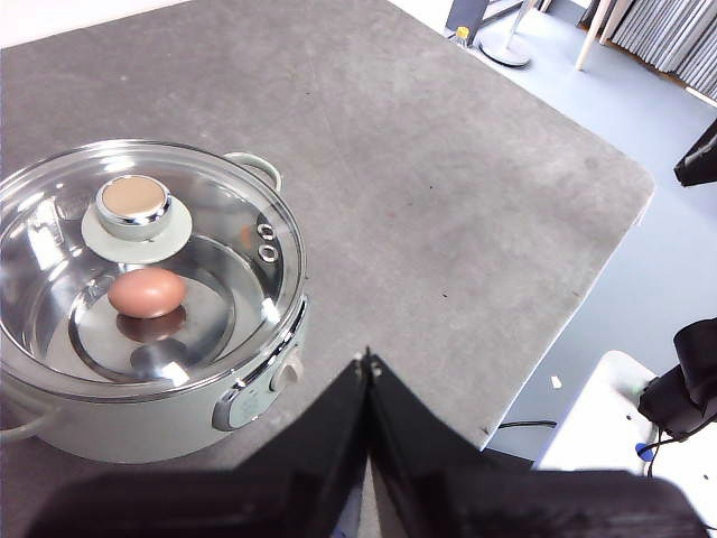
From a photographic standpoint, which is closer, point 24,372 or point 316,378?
point 24,372

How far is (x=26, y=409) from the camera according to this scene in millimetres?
330

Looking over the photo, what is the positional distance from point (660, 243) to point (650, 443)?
174.6 cm

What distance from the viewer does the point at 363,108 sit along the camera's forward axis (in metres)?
0.790

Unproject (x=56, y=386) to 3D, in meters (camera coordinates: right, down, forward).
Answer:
(-0.191, 0.072, 0.314)

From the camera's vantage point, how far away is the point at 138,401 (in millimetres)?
318

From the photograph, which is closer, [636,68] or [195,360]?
[195,360]

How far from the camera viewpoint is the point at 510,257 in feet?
2.183

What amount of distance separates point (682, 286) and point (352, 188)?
5.838 feet

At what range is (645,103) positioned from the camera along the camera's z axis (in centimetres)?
274.6

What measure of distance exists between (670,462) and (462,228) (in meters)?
0.361

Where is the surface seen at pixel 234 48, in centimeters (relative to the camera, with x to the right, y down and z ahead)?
(-20.7, -34.7, 80.3)

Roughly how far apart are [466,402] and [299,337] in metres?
0.206

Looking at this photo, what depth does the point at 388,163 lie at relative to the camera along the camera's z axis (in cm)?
72.5

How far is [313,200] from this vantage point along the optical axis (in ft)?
2.120

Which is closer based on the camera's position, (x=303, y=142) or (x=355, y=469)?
(x=355, y=469)

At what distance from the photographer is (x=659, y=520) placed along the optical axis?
2.06 inches
